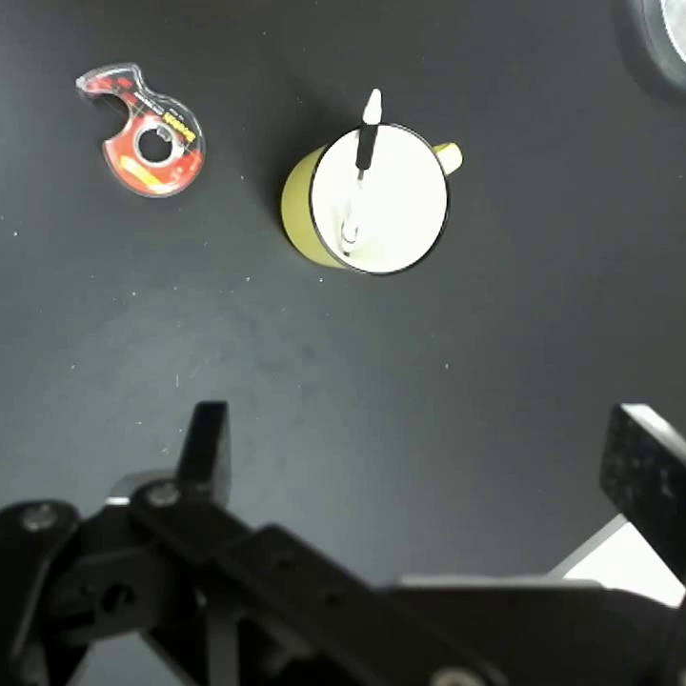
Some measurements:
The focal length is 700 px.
Question: Does the mug surpass 20 centimetres in width?
Answer: nope

Question: What's the distance to the red tape dispenser from the camera position, in centimeters?
Answer: 46.2

